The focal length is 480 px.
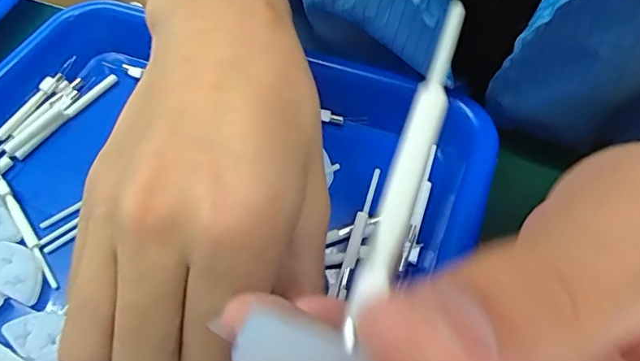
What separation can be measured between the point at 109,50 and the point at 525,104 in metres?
0.23

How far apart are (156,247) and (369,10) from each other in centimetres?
14.1

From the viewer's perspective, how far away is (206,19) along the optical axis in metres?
0.16

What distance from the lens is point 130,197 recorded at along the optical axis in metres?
0.13

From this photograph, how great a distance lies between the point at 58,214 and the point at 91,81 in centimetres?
8.4

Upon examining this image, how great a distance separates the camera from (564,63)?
195 millimetres

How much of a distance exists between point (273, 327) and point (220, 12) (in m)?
0.12

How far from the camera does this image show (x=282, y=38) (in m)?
0.17

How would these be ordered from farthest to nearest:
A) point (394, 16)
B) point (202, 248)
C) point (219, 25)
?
point (394, 16)
point (219, 25)
point (202, 248)

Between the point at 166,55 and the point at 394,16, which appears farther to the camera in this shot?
the point at 394,16

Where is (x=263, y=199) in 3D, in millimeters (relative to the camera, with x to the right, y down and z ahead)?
(-15, 5, 130)

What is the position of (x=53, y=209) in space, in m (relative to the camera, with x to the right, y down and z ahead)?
(-0.128, 0.014, 0.226)

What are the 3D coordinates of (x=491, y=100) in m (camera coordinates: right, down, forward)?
(0.083, -0.039, 0.235)

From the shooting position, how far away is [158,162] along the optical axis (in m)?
0.14

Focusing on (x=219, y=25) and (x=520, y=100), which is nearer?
(x=219, y=25)

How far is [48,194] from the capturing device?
0.23 meters

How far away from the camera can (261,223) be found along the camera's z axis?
0.418 ft

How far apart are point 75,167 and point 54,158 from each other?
0.01 meters

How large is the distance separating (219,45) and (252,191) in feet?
0.19

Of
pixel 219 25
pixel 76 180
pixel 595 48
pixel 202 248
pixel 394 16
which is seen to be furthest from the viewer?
pixel 76 180

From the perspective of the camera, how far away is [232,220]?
0.410 ft

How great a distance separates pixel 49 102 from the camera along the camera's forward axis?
25.5 cm

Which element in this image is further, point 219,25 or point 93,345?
point 219,25
